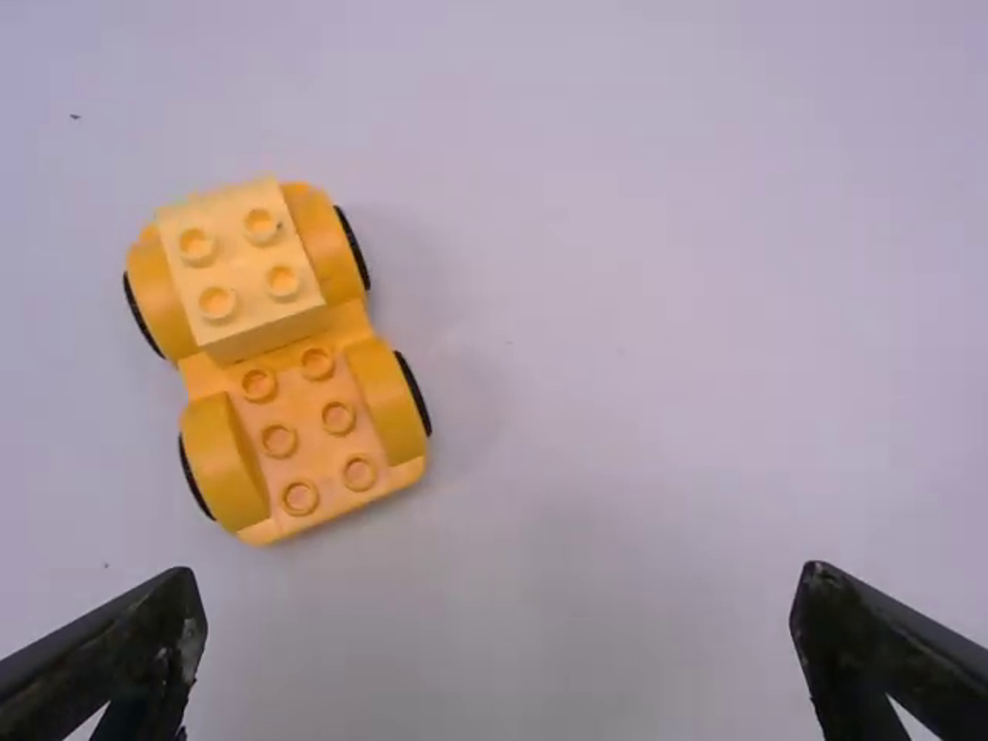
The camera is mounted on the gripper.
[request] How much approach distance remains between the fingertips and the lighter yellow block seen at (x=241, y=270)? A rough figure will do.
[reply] 3 in
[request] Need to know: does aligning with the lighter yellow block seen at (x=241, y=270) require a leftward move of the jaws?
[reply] yes
